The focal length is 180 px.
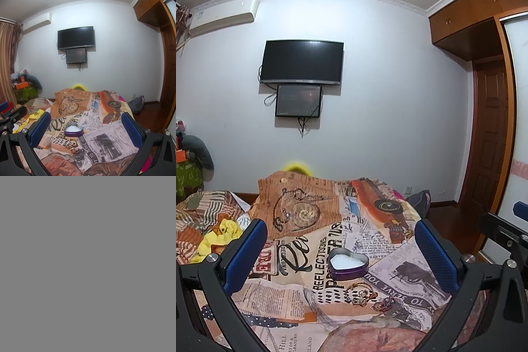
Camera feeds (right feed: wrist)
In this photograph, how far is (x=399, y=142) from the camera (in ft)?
5.72

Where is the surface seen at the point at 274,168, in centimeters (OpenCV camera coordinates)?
(-71.9, -6.6, 153.6)

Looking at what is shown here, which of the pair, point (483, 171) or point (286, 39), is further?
point (483, 171)

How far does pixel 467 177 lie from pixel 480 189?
0.918ft

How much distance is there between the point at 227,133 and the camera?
4.333 feet

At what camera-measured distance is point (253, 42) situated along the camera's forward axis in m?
1.12

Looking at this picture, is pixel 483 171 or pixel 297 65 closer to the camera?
pixel 297 65

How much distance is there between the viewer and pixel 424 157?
6.132 ft

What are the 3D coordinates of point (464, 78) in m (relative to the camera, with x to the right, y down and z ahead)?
(1.502, -1.245, 1.707)

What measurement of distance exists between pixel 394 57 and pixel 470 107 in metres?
1.20

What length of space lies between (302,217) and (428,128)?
5.395 ft

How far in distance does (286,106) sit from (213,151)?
34.59 inches

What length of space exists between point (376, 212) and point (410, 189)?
1236 mm

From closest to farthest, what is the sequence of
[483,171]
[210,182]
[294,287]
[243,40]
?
[294,287] < [243,40] < [210,182] < [483,171]

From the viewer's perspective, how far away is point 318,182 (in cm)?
99.5

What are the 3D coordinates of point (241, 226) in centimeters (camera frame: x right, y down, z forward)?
(-49.1, 23.2, 65.9)

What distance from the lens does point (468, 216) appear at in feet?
6.14

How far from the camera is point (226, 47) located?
1052 millimetres

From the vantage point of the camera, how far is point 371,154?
1713 mm

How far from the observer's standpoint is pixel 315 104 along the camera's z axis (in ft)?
4.58

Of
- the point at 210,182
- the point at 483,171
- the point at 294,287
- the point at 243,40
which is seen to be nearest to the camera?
the point at 294,287

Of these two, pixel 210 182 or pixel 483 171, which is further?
pixel 483 171

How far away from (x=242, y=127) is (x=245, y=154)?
0.878 feet
